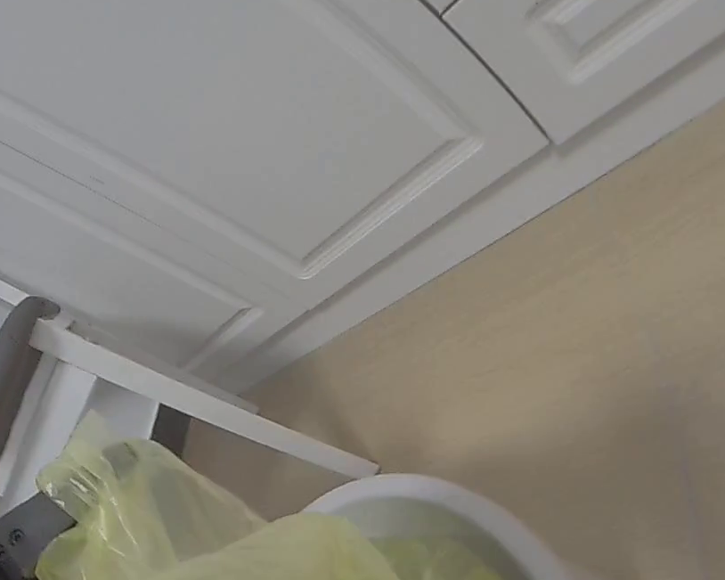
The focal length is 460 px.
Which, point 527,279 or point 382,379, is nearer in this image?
point 527,279

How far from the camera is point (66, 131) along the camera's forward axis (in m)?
0.443

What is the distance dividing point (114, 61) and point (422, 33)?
0.292 meters

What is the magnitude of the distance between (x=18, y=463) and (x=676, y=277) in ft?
2.011

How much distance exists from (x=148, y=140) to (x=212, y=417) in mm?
308

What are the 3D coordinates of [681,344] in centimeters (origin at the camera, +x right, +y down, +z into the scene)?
(27.4, 3.9, 35.7)

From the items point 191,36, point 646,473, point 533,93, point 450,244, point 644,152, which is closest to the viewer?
point 646,473

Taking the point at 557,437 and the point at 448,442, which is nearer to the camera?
the point at 557,437

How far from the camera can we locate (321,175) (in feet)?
1.677

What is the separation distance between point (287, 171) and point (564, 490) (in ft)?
1.384

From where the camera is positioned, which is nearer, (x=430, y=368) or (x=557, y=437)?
(x=557, y=437)

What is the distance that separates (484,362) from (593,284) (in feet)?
0.470

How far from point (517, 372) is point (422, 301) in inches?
8.01

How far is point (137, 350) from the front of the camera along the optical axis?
30.91 inches

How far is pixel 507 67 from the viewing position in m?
0.409

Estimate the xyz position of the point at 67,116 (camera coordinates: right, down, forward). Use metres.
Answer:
(-0.314, -0.200, 0.429)

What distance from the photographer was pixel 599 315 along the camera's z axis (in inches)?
17.06

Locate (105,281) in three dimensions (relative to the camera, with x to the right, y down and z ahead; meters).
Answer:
(-0.393, -0.020, 0.642)

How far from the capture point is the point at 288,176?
51.0 cm

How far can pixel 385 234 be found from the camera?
57.5 centimetres

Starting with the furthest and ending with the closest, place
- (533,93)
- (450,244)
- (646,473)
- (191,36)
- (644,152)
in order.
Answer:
(450,244) > (644,152) > (533,93) > (191,36) > (646,473)

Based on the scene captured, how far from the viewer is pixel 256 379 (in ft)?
2.860

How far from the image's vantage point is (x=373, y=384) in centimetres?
63.9
